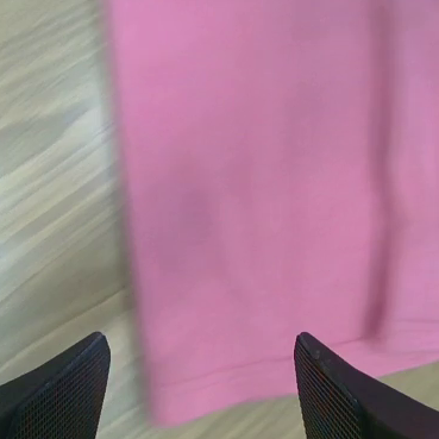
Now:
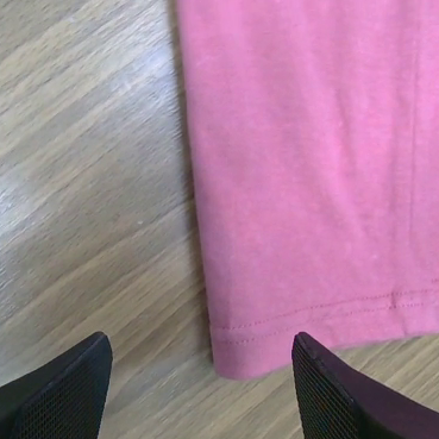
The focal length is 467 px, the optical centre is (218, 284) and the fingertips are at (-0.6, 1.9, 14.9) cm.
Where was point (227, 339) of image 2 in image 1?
[158, 394]
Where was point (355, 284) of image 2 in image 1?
[263, 349]
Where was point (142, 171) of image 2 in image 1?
[89, 266]
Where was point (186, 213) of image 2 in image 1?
[122, 298]
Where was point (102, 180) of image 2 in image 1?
[60, 272]
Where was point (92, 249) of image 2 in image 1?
[51, 324]
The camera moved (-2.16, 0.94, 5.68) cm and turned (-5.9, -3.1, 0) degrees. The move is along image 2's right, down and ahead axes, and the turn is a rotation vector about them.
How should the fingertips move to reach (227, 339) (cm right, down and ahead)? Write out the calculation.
Same point in image 1: (158, 394)
Lens distortion: small
Corrected for the turn = (158, 394) rotated by (5.9, 3.1, 0) degrees = (184, 344)
Disparity in x = 184 - 227 = -43 px
Pixels from centre = 184 - 218 = -34 px
Depth = (focal length × move right - pixels from centre × move ahead) / disparity = (467 × (-2.16) - (-34) × 5.68) / (-43) = (-1008.72 - (-193.12)) / (-43) = -815.6 / (-43) = 19.0 cm
Right of the camera = (x - centre x) × depth / focal length = (227 - 218) × 19.0 / 467 = 0.4 cm
Down from the camera = (y - centre y) × depth / focal length = (339 - 284) × 19.0 / 467 = 2.2 cm
From the fingertips = (right, down, depth) - fingertips = (0.4, 2.2, 19.0) - (-0.6, 1.9, 14.9) = (1.0, 0.3, 4.1) cm
If I closed now, would that point be between the fingertips? no
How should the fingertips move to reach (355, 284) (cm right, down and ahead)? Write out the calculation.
Same point in image 1: (263, 349)
Lens distortion: small
Corrected for the turn = (263, 349) rotated by (5.9, 3.1, 0) degrees = (288, 301)
Disparity in x = 288 - 355 = -67 px
Pixels from centre = 288 - 218 = 70 px
Depth = (focal length × move right - pixels from centre × move ahead) / disparity = (467 × (-2.16) - 70 × 5.68) / (-67) = (-1008.72 - 397.6) / (-67) = -1406.32 / (-67) = 21.0 cm
Right of the camera = (x - centre x) × depth / focal length = (355 - 218) × 21.0 / 467 = 6.2 cm
Down from the camera = (y - centre y) × depth / focal length = (284 - 284) × 21.0 / 467 = 0.0 cm
From the fingertips = (right, down, depth) - fingertips = (6.2, 0.0, 21.0) - (-0.6, 1.9, 14.9) = (6.8, -1.9, 6.1) cm
If I closed now, would that point be between the fingertips? no
